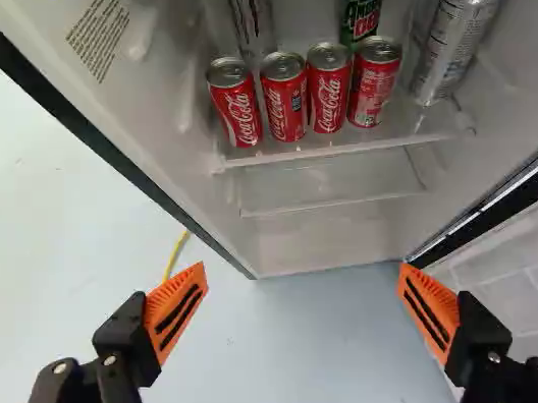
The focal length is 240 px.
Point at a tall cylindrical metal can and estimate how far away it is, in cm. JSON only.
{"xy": [468, 7], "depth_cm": 26.4}
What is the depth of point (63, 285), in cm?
67.4
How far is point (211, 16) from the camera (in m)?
0.405
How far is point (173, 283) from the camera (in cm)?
14.9
